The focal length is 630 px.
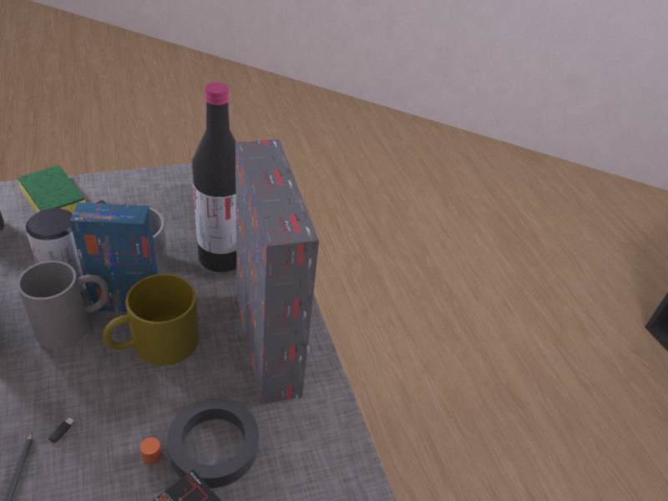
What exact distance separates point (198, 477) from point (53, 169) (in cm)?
68.0

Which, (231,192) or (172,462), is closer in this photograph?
(172,462)

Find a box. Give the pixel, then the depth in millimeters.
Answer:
(274,268), 654 millimeters

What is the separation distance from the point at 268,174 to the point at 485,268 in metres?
1.769

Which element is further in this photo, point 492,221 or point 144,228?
point 492,221

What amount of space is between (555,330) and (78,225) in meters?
1.772

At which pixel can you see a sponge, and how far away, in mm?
(50, 189), 1055 mm

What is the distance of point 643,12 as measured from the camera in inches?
97.63

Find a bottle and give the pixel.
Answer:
(215, 184)

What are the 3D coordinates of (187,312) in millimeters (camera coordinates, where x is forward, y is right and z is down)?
(809, -190, 80)

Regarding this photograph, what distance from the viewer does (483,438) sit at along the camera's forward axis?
5.956 feet

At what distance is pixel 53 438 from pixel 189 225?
42.5cm

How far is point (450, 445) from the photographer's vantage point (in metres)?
1.789

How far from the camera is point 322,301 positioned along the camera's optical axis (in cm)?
215.2

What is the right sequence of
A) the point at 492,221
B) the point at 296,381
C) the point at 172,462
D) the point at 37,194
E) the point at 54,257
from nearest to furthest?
the point at 172,462 → the point at 296,381 → the point at 54,257 → the point at 37,194 → the point at 492,221

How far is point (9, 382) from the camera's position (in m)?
0.808

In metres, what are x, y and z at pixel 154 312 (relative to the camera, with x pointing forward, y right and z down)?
(0.896, -0.257, 0.089)

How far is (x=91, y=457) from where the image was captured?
2.439 feet

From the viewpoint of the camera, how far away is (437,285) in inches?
89.14

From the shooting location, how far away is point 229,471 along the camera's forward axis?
0.722 meters

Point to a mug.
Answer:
[159,306]
